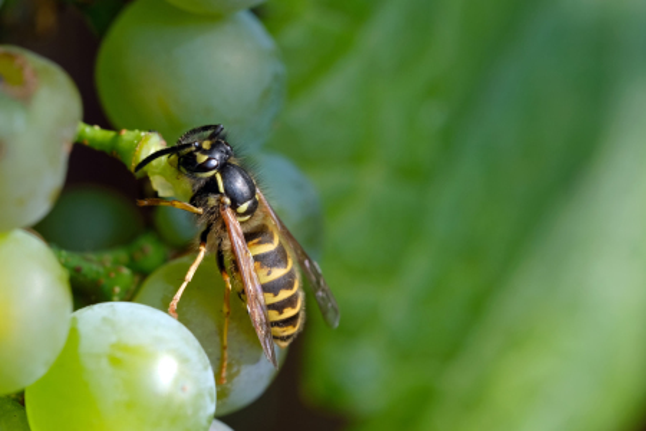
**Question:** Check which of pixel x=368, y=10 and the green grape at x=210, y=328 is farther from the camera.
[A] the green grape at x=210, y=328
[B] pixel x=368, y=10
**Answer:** B

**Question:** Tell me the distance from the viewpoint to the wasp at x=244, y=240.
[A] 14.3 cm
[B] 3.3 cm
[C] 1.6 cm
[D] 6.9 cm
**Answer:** D

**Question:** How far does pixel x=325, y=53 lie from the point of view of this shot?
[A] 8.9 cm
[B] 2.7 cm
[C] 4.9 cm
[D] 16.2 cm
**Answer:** A

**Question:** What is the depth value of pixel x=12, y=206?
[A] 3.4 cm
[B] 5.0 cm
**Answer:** B

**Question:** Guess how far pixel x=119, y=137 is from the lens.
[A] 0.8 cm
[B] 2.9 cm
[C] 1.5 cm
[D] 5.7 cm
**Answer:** D

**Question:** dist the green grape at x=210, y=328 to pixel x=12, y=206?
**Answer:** 1.5 cm

